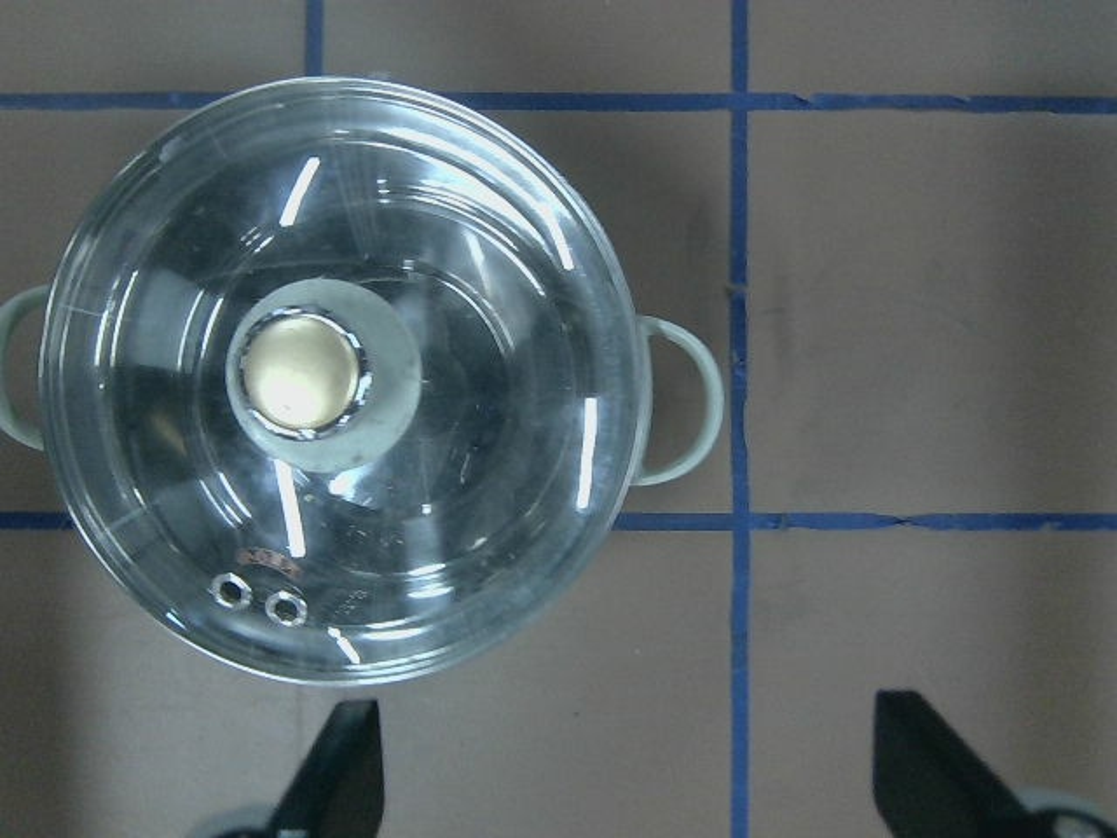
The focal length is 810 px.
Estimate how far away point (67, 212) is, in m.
0.46
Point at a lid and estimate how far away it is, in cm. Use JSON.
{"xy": [346, 376], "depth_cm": 26.9}
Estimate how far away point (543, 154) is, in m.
0.46
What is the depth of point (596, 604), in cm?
46.2
